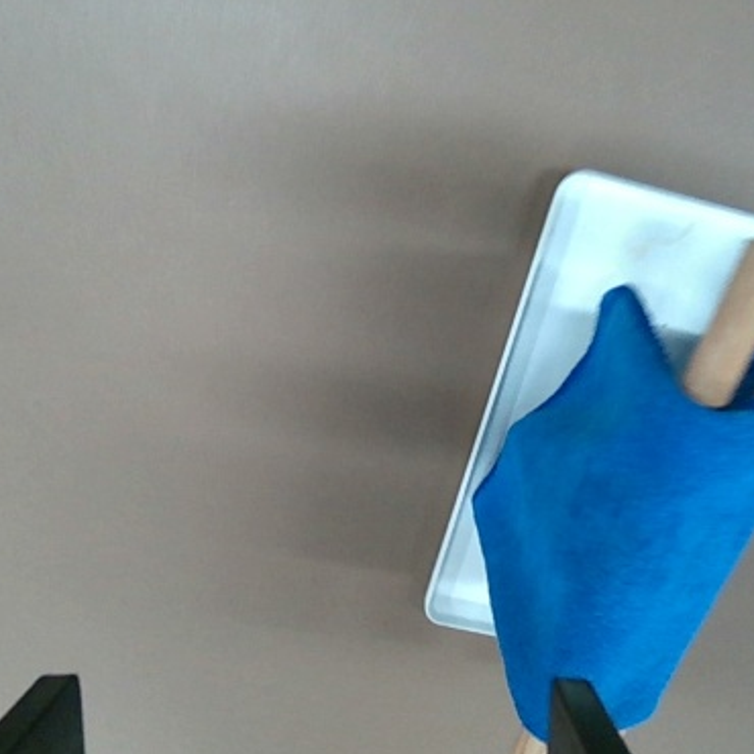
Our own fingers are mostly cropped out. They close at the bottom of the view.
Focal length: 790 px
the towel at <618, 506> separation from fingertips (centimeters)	15
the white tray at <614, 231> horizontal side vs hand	right
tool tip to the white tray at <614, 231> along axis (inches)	8
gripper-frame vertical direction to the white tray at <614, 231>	up
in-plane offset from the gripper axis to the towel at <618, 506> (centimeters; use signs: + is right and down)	10, -3
